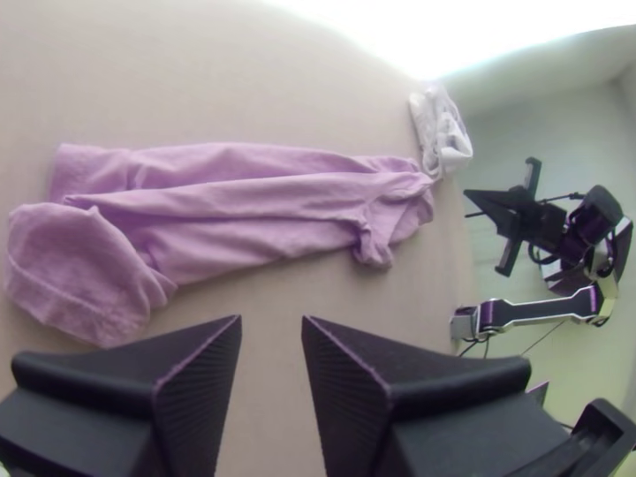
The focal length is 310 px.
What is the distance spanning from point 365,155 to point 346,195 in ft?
0.443

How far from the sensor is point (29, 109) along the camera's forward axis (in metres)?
0.133

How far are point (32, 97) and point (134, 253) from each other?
158mm

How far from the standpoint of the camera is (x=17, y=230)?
0.115m

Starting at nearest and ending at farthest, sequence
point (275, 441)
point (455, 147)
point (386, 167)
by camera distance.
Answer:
point (275, 441)
point (386, 167)
point (455, 147)

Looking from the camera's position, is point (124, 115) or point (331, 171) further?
point (331, 171)

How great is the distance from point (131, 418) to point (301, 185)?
0.279 meters

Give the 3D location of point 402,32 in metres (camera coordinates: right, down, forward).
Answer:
(0.282, -0.620, 0.750)

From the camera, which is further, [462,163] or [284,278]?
[462,163]

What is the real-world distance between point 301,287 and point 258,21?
354 mm

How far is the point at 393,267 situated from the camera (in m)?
0.464

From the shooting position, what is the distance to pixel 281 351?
0.279 meters

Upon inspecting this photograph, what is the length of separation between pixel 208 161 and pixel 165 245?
3.24 inches

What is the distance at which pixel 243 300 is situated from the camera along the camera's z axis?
25.7cm

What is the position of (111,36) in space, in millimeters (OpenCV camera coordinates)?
(-179, -191, 186)

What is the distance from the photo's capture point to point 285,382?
0.276m

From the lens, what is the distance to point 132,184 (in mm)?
190

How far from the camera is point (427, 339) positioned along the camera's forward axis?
54.0 cm

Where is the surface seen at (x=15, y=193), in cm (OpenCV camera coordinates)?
(-20.0, -3.3, 12.7)

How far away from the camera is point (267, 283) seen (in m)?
0.279

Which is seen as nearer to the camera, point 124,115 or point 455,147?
point 124,115

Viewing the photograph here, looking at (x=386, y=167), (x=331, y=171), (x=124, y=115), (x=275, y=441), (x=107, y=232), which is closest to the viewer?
(x=107, y=232)

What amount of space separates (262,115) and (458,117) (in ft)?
1.656
